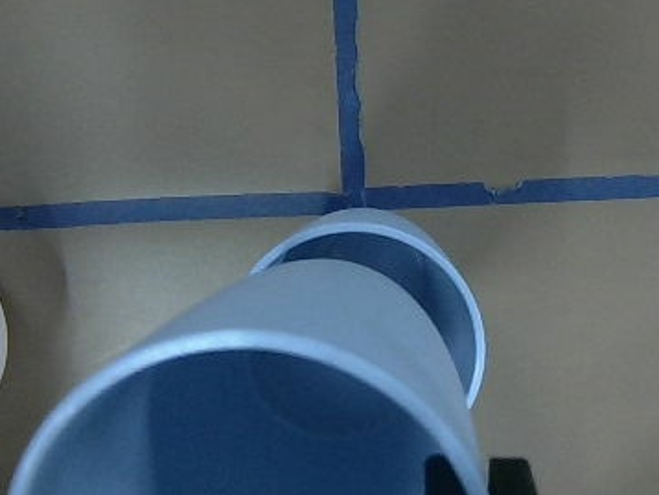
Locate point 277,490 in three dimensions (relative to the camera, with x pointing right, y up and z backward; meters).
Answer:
(-0.013, -0.062, -0.225)

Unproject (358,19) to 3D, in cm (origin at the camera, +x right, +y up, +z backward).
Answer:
(1.1, 9.2, -34.0)

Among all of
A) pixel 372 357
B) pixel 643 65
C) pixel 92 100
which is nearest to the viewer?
pixel 372 357

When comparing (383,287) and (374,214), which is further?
(374,214)

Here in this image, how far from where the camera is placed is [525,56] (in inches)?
13.25

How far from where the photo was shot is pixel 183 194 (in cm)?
36.0

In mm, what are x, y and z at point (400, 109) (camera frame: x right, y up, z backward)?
(29, 56, -345)

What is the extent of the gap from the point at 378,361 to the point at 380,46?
0.217m

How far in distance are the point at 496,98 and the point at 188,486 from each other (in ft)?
0.667

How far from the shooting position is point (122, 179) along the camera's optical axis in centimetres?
36.2

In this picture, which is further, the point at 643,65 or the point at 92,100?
the point at 92,100

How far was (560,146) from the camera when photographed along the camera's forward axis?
1.123 feet

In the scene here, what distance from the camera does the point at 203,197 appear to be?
1.179ft

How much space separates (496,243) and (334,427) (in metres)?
0.132

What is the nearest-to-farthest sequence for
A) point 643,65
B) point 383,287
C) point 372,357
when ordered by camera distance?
point 372,357, point 383,287, point 643,65

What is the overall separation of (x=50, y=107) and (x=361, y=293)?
207 mm

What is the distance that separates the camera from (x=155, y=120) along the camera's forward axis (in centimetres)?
35.6

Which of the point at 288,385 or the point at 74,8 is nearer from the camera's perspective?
the point at 288,385

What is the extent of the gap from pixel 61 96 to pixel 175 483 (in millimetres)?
205

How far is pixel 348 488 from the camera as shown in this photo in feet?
0.752

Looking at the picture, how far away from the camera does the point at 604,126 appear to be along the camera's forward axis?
13.35 inches

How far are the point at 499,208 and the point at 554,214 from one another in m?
0.023

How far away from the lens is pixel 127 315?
373 millimetres
